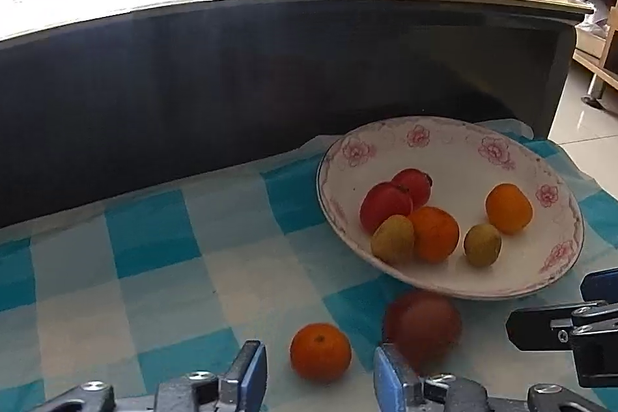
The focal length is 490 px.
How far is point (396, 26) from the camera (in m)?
0.32
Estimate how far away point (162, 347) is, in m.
0.25
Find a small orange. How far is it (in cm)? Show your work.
Location: (320, 351)
Edge pixels: (289, 353), (353, 353)
Size in the image = 353 − 289 = 64 px
Actual size ≈ 3.2 cm
Depth = focal length × actual size ÷ size in the image = 490 × 3.2 ÷ 64 = 24.5 cm
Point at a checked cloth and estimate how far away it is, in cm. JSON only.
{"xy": [68, 310], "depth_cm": 26.0}
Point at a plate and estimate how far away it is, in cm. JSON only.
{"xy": [562, 245], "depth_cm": 28.9}
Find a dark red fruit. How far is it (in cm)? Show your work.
Location: (424, 325)
Edge pixels: (395, 299), (449, 352)
Size in the image = √((449 − 395)² + (352 − 299)²) = 76 px
Actual size ≈ 4.0 cm
Depth = focal length × actual size ÷ size in the image = 490 × 4.0 ÷ 76 = 25.8 cm
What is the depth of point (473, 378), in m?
0.25
